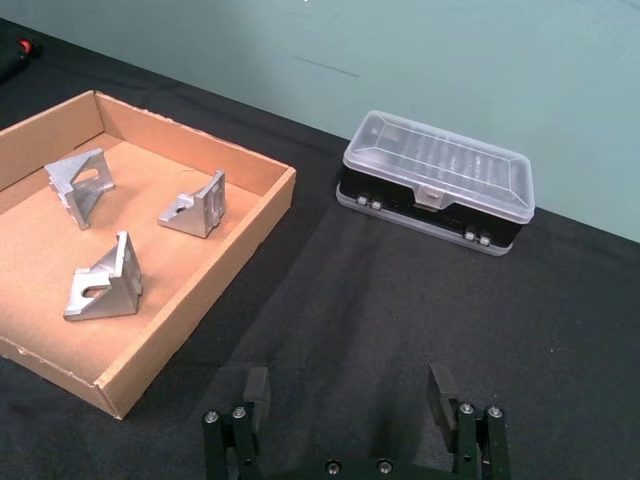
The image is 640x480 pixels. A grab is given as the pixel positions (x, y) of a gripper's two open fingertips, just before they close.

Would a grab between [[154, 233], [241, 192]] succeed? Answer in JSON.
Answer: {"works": true}

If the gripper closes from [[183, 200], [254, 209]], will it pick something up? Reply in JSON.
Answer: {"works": true}

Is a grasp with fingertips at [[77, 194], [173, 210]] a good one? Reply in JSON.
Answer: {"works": false, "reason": "finger_hits_object"}

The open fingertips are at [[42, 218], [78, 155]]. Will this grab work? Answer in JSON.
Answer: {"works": false, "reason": "slips"}

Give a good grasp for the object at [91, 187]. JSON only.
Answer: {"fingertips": [[40, 192], [104, 200]]}

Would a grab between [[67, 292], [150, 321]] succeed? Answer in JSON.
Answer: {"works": true}

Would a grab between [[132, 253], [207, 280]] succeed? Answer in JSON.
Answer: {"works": false, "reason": "blocked"}

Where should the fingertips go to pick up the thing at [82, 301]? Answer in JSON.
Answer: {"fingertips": [[42, 291], [159, 286]]}

